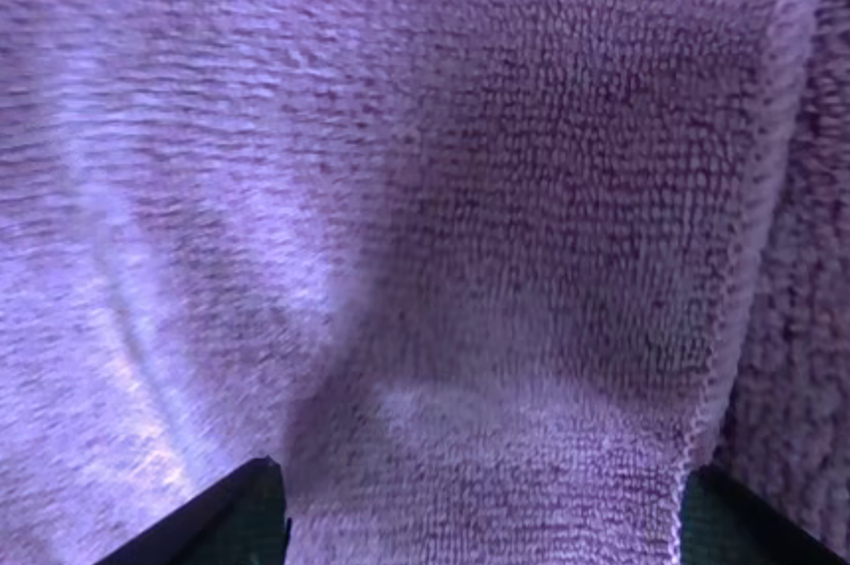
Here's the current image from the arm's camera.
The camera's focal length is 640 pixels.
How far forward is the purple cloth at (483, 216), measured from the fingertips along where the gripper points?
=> Looks like 21 mm.
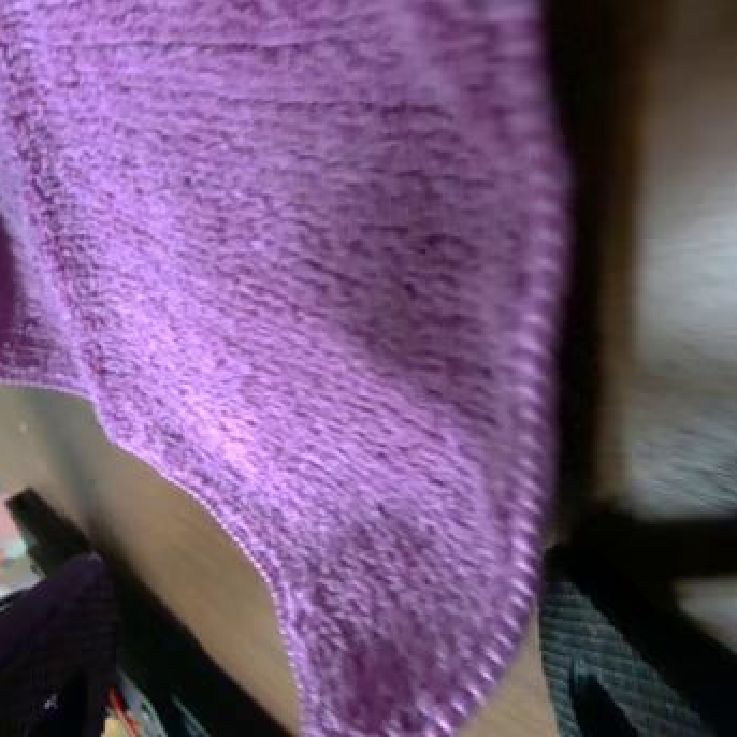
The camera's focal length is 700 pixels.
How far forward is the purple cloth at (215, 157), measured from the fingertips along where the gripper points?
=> Looks like 45 mm.
